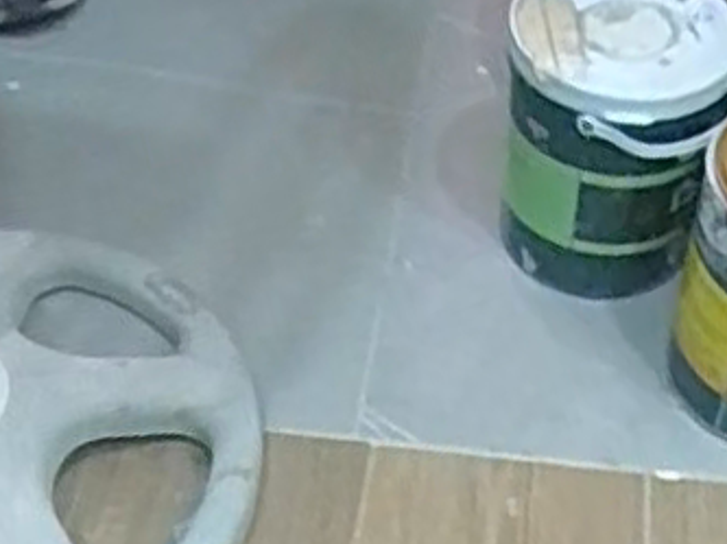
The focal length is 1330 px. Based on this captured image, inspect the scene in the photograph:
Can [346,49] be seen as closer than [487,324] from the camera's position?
No

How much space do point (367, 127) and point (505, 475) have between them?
399mm

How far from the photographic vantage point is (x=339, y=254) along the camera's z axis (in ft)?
3.68

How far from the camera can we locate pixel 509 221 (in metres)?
1.10

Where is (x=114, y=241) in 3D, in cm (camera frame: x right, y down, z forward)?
(-20.5, -2.5, 111.3)

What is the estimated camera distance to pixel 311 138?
122.7cm

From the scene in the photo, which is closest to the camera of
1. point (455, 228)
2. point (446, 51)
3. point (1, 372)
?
point (1, 372)

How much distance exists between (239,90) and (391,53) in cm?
16.0

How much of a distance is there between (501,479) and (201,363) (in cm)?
23.6

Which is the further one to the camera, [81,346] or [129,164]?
[129,164]

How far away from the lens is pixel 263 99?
1271 mm

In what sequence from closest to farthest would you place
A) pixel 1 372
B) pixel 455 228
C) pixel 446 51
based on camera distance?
pixel 1 372, pixel 455 228, pixel 446 51

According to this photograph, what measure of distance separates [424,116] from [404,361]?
30.4 centimetres

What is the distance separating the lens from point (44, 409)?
3.063 ft

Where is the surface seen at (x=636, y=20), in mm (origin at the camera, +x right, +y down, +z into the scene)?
(207, -191, 996)

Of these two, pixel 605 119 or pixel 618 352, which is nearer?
pixel 605 119

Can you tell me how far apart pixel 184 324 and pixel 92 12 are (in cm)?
46.2

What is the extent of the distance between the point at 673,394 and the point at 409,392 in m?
0.20

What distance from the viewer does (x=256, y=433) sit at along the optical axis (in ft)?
3.13

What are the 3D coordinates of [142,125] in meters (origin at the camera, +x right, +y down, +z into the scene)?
(-0.200, -0.133, 1.224)

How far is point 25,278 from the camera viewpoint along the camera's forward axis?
3.495ft

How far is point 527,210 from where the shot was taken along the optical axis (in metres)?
1.05

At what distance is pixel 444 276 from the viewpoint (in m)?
1.11
